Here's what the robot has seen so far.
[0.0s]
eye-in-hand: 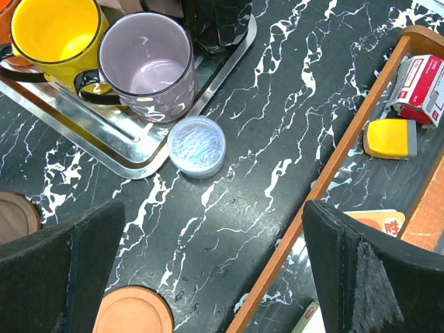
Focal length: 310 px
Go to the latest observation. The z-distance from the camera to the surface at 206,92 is 0.36 metres.
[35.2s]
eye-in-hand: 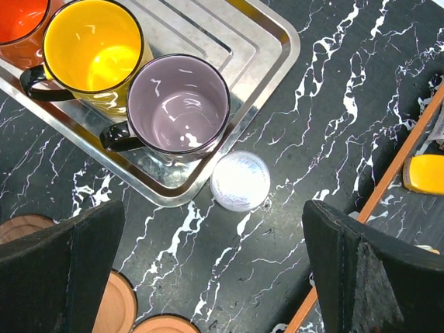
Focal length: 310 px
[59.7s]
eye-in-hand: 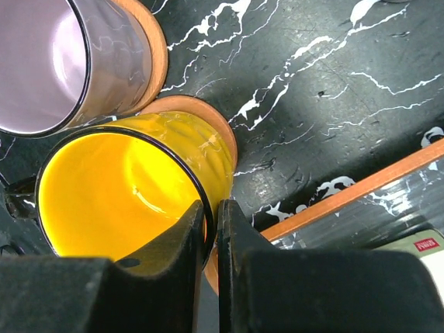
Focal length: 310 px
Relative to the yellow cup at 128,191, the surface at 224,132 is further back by 0.04 metres.
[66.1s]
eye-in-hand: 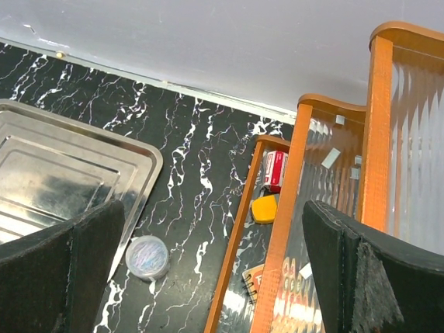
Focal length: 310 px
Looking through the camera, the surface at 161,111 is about 0.61 metres away.
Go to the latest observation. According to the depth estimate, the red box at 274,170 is 0.53 metres from the camera.
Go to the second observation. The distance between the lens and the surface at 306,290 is 0.34 metres.
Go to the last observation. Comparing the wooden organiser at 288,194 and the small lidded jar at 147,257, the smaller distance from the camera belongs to the wooden organiser.
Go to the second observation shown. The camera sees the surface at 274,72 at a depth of 0.35 metres.
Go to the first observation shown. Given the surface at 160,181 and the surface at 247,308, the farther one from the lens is the surface at 160,181.
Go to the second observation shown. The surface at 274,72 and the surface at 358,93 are 0.11 metres apart.
